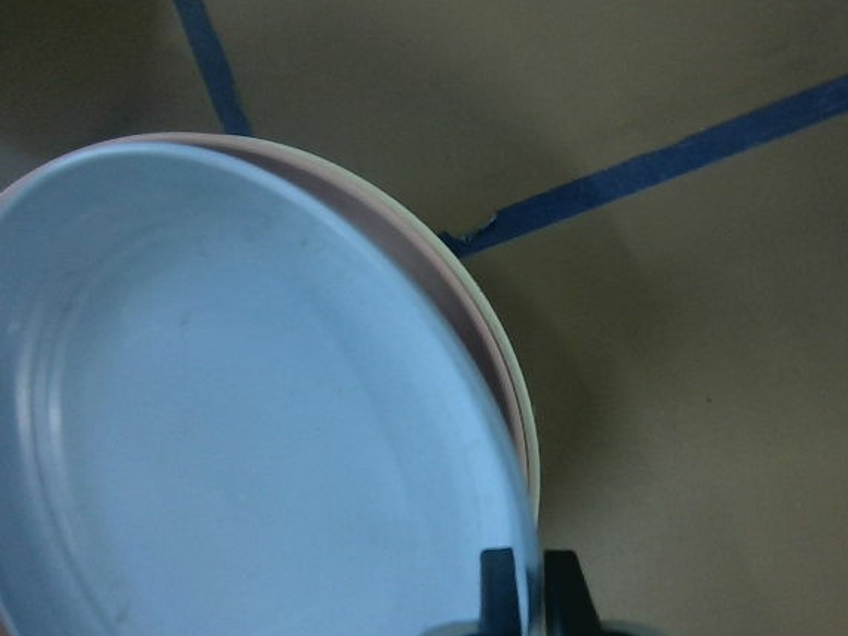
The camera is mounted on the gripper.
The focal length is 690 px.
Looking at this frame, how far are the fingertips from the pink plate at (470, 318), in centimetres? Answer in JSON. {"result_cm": 7.1}
